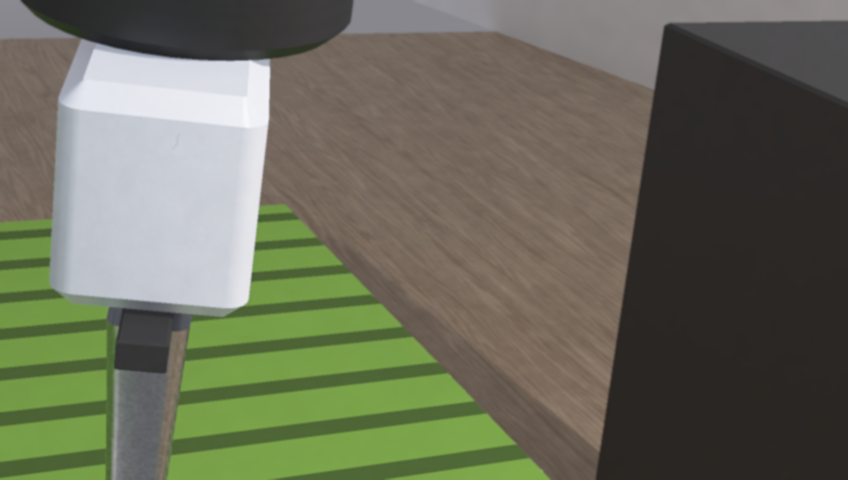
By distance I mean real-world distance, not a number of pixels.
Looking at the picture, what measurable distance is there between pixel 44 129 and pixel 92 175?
352.3cm

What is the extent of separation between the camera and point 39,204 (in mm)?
3183

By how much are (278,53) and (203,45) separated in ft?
0.050

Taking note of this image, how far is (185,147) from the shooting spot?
0.250 metres

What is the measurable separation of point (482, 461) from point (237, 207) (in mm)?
602

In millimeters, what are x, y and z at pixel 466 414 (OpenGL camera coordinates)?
(25, -103, -891)

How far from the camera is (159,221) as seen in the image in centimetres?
25.5

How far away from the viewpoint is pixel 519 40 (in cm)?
498.5

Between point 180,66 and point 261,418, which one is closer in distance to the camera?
point 180,66

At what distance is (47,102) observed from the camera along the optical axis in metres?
3.863

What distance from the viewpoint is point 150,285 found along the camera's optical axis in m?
0.260

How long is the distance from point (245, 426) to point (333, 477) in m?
0.072

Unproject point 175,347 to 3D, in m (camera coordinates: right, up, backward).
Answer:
(-0.045, -0.020, -0.275)

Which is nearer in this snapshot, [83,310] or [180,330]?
[180,330]

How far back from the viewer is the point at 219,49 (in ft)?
0.859

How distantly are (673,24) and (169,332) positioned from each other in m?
1.424

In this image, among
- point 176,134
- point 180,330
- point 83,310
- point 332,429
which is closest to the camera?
point 176,134

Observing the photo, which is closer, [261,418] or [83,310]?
[261,418]

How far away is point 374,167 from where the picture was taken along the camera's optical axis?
3.615 meters

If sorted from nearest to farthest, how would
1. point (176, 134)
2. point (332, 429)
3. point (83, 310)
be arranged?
point (176, 134)
point (332, 429)
point (83, 310)

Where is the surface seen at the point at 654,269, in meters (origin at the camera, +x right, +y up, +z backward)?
(0.259, -0.033, -1.688)

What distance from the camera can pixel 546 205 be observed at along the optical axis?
136.69 inches
